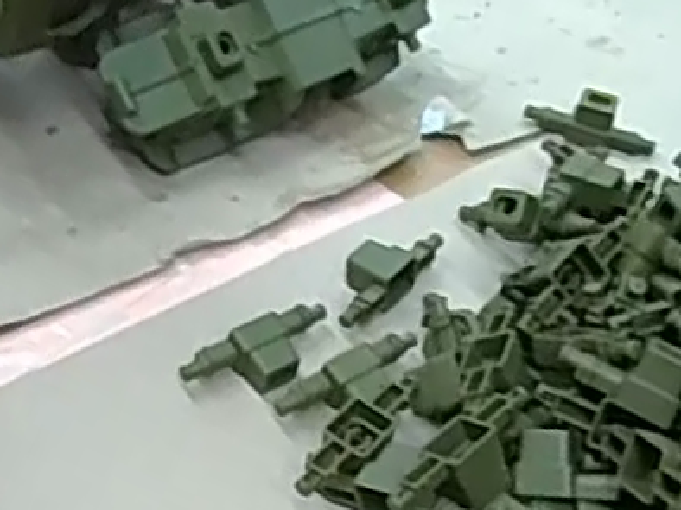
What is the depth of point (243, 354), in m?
0.455
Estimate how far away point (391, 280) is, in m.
0.493
